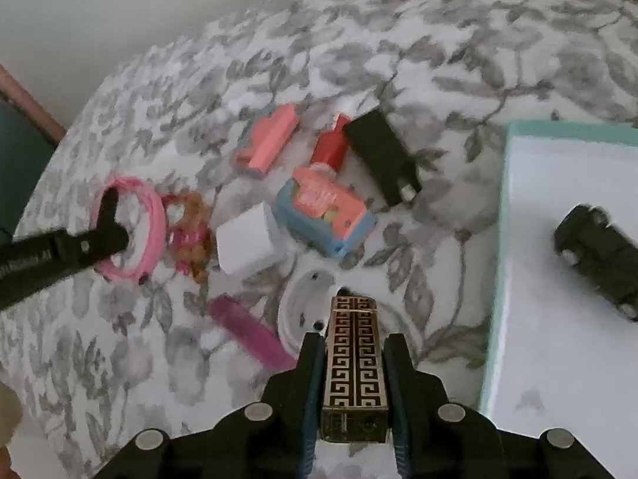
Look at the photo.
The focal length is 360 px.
Query: Which is nearer to bumping into the bottom border of the picture: the white cube @ column 244, row 243 or the red bottle @ column 332, row 147?
Result: the white cube
Query: If you subtract the horizontal image position of the black toy car from that of the white round socket, measured from the left edge, is the result positive?
Result: no
Query: Ranking the objects by how close they appear to the image's bottom edge, closest first, does the magenta bar rank above the black charger?
Result: yes
Query: When adding a border on one side to centre the black toy car, which side gets the border, right or left?
Result: right
Query: Suppose the red bottle @ column 332, row 147 and the black toy car traded spots. Would the red bottle @ column 332, row 147 then be farther from the camera than the black toy car?
Result: no
Query: If a gradient fades the image to black at its top edge, which of the magenta bar or the white cube @ column 244, row 243 would be dimmed more?
Result: the white cube
